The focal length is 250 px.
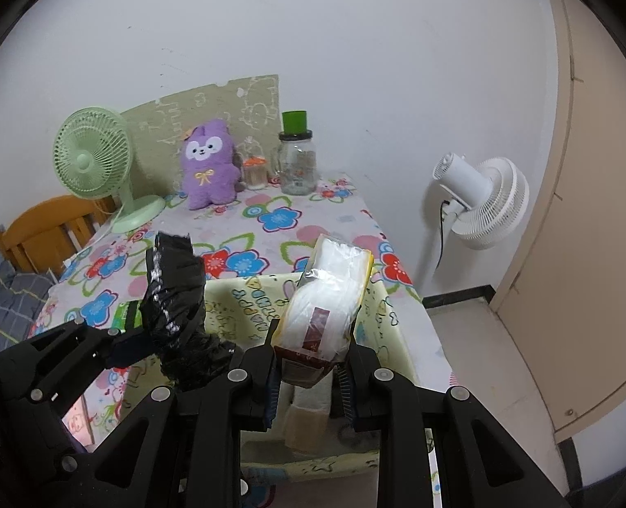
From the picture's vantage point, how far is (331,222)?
460 mm

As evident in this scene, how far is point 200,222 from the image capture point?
0.486 metres

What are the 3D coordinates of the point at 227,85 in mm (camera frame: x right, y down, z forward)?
(-209, -420, 497)

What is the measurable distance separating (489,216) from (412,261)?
43.0cm

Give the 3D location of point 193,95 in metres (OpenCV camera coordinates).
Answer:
(-0.298, -0.406, 0.493)

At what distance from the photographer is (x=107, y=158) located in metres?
0.357

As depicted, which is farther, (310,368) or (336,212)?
(336,212)

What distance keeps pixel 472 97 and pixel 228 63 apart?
69.8 cm

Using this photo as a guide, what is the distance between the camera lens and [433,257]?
926mm

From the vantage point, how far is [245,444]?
16.6 centimetres

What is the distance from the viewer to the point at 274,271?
0.359 m

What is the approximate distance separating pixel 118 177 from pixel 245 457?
556mm

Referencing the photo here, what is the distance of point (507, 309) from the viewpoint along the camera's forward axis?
100.5cm

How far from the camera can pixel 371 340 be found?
0.643 ft

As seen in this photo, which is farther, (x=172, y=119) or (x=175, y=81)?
(x=172, y=119)

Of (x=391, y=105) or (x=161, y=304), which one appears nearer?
(x=161, y=304)

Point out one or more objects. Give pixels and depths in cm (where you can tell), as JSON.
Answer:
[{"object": "tissue pack", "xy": [331, 298], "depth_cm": 8.0}, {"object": "purple plush toy", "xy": [208, 167], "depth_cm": 50.6}, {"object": "green fan", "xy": [92, 151]}, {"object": "desk", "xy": [269, 225], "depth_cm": 45.9}, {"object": "glass jar", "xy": [297, 163]}]

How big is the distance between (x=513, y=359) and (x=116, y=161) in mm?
1649
